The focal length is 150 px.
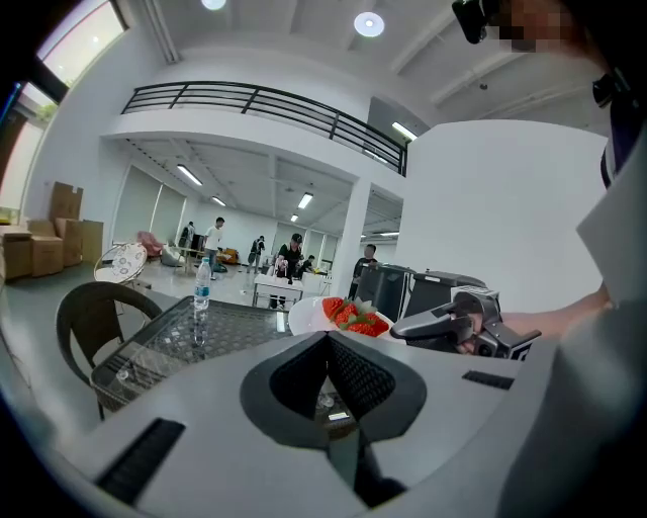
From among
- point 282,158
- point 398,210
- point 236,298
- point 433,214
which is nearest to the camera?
point 433,214

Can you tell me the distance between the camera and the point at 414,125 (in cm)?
343.4

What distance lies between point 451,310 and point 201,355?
0.545 meters

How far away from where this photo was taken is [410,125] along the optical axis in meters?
3.483

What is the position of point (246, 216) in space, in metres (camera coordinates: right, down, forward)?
(-2.912, -1.549, 5.228)

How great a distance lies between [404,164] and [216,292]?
458.9 cm

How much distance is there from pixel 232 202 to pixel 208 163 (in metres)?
2.373

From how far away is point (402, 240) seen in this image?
2.290 metres

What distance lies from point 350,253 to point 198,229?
588.2 centimetres

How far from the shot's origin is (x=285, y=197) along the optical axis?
14.242 feet

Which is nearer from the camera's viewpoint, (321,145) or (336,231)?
(321,145)

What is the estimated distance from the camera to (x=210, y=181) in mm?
3456

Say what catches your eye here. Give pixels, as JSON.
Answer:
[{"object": "plate", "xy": [309, 314]}]

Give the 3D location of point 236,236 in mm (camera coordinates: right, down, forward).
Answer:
(-3278, -790, 5187)

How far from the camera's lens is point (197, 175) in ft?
10.120

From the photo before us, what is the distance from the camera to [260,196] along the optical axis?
14.880 ft

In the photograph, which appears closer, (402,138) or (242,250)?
(402,138)

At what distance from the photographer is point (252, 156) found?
7.599 ft
